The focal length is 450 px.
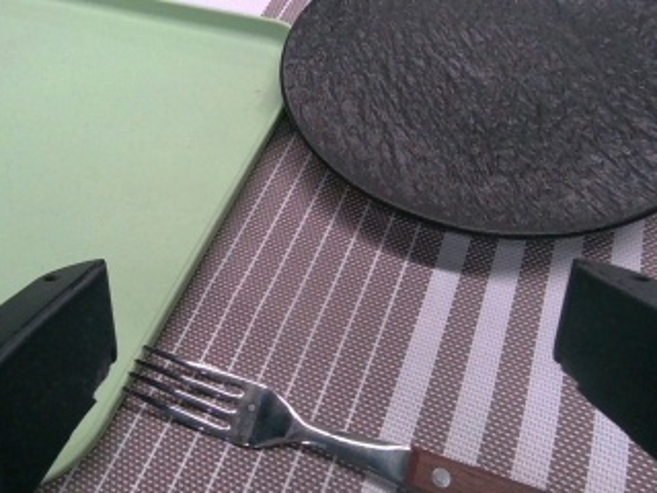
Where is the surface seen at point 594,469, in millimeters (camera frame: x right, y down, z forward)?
(92, 78, 163)

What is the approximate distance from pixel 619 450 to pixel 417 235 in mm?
108

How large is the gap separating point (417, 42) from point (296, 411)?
209 mm

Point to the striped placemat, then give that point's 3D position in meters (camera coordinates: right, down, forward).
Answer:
(350, 278), at (0.009, 0.014, 0.198)

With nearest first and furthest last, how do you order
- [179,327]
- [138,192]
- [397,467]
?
[397,467]
[179,327]
[138,192]

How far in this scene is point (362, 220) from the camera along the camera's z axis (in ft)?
0.70

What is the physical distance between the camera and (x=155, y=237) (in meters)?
0.21

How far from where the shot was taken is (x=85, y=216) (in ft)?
0.71

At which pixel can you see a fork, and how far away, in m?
(267,409), 0.170 m

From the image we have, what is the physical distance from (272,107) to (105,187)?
0.10 metres

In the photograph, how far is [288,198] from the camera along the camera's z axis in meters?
0.22

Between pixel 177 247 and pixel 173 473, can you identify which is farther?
pixel 177 247

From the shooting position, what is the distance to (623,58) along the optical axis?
24.2cm

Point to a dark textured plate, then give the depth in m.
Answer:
(504,101), 0.236 m

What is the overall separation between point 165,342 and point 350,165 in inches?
4.38

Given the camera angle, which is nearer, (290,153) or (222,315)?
(222,315)

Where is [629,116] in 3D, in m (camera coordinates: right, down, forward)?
(0.143, -0.062, 0.224)

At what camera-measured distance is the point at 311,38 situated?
246 mm

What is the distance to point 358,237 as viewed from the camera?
0.21 m

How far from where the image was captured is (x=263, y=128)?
9.45 inches
